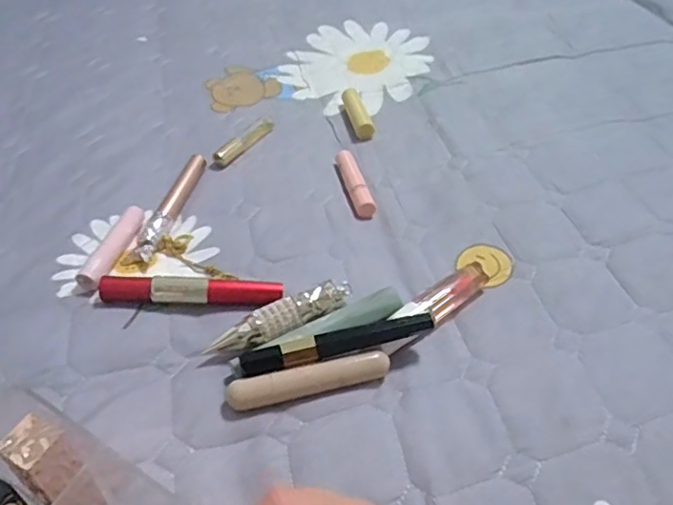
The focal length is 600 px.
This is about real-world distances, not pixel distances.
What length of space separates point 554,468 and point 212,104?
0.458 metres

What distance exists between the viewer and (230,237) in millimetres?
479

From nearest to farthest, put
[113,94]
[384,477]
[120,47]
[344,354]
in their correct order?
[384,477] < [344,354] < [113,94] < [120,47]

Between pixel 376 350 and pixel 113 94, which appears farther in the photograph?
pixel 113 94

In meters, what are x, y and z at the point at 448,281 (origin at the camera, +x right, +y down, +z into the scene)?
(0.081, 0.021, 0.439)

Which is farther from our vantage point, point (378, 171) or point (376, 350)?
point (378, 171)

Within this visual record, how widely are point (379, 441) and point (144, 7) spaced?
634 mm

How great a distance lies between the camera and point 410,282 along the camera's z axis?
459 mm

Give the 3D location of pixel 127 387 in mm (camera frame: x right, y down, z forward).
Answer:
(-134, 86, 375)

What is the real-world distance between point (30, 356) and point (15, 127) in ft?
0.905

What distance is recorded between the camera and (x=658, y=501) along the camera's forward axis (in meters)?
0.340

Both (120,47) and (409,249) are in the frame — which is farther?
(120,47)

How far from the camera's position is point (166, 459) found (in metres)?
0.344

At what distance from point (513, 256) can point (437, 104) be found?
8.94 inches

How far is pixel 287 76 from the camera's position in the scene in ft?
2.175

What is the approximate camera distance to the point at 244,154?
55.7cm

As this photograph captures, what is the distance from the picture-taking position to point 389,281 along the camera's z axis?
17.98 inches

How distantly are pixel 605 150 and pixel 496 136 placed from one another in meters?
0.098

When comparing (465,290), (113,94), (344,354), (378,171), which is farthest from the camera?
(113,94)

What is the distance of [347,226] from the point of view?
0.494 m

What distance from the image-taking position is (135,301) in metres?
0.418

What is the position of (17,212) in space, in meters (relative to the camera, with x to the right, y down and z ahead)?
(-0.263, -0.033, 0.480)

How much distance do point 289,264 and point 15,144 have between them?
11.59 inches
